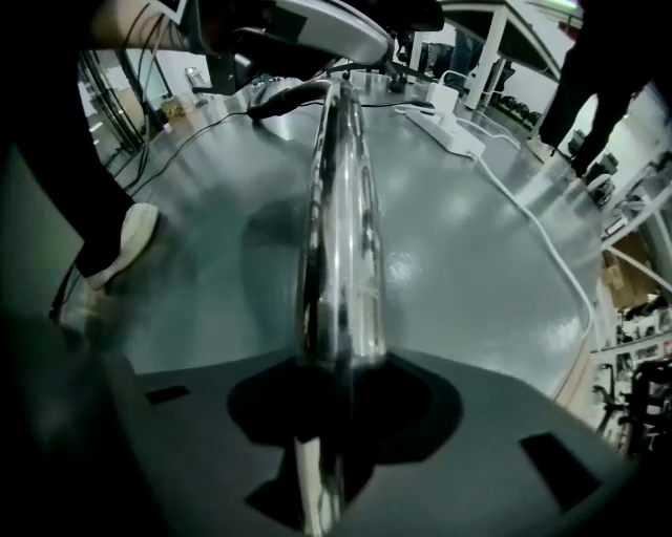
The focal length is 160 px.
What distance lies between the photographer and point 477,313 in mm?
113

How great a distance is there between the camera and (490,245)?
143 mm

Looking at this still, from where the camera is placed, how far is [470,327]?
109 mm
